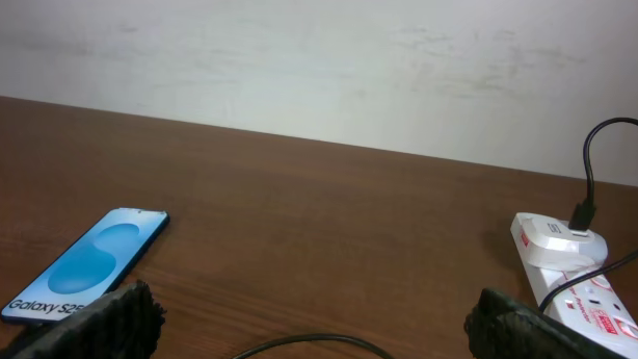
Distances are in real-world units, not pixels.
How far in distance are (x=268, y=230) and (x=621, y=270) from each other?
39.8 centimetres

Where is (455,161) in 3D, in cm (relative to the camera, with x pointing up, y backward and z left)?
(3.1, -60.1, -24.3)

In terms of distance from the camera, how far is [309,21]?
556mm

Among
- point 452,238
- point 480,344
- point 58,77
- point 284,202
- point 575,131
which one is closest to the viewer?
point 480,344

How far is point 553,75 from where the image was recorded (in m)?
0.511

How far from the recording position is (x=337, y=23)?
1.796ft

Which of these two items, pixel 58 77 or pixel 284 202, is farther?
pixel 58 77

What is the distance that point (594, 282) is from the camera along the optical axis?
0.316 m

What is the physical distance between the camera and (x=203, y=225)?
402 millimetres

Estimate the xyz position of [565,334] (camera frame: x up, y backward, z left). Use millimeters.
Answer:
(-30, -65, -48)

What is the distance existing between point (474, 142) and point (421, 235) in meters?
0.264

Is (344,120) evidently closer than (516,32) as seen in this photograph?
No

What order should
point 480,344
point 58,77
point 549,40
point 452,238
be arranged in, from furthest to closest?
point 58,77 > point 549,40 > point 452,238 > point 480,344

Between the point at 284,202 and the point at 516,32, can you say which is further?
the point at 516,32

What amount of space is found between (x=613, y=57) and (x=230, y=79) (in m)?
0.612

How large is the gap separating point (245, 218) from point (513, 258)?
316 mm

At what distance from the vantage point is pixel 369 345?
0.899ft

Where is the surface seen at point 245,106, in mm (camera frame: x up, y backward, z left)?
(141, -653, 142)

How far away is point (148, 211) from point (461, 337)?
360mm

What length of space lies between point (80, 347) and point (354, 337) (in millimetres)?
249

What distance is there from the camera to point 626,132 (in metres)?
0.524

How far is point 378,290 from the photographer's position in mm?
328

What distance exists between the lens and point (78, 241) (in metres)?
0.354
